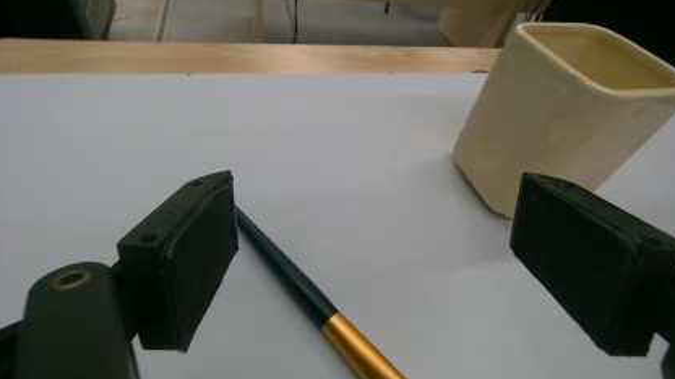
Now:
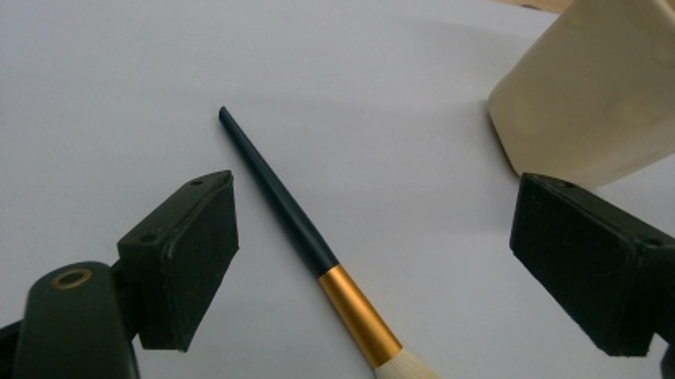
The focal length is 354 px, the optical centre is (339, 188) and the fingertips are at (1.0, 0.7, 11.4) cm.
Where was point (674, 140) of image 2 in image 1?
[610, 155]
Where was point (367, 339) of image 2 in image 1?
[374, 378]
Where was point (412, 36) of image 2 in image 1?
[377, 113]
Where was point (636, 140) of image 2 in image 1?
[577, 160]
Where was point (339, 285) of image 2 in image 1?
[342, 332]
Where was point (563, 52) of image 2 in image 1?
[498, 102]
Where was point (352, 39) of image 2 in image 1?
[326, 124]
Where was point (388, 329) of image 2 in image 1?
[393, 367]
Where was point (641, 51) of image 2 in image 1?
[550, 90]
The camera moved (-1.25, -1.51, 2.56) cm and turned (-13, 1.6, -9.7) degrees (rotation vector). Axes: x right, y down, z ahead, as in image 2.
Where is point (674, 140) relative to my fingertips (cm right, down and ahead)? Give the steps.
In image 1: (610, 155)
Lens distortion: small
Corrected for the turn = (610, 155) rotated by (13, -1.6, 9.7) degrees = (612, 120)
Parallax in x = 612 − 674 = -62 px
Pixels from centre = 612 − 339 = 273 px
Depth = (focal length × move right − pixels from centre × move ahead) / parallax = (354 × (-1.25) − 273 × 2.56) / (-62) = (-442.5 − 698.88) / (-62) = -1141.38 / (-62) = 18.4 cm
Right of the camera ≈ 17.6 cm
Down from the camera ≈ -2.5 cm
From the fingertips = (right, down, depth) − fingertips = (17.6, -2.5, 18.4) − (1.0, 0.7, 11.4) = (16.6, -3.2, 7.0) cm
If I closed now, would that point be between the fingertips? no
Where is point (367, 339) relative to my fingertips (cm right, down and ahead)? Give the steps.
In image 1: (374, 378)
Lens distortion: small
Corrected for the turn = (374, 378) rotated by (13, -1.6, 9.7) degrees = (338, 286)
Parallax in y = 286 − 339 = -53 px
Pixels from centre = 286 − 188 = 98 px
Depth = (focal length × move down − pixels from centre × move ahead) / parallax = (354 × (-1.51) − 98 × 2.56) / (-53) = (-534.54 − 250.88) / (-53) = -785.42 / (-53) = 14.8 cm
Right of the camera = (x − centre x) × depth / focal length = (367 − 339) × 14.8 / 354 = 1.2 cm
Down from the camera = (y − centre y) × depth / focal length = (339 − 188) × 14.8 / 354 = 6.3 cm
From the fingertips = (right, down, depth) − fingertips = (1.2, 6.3, 14.8) − (1.0, 0.7, 11.4) = (0.2, 5.6, 3.4) cm
If I closed now, would that point be between the fingertips? no
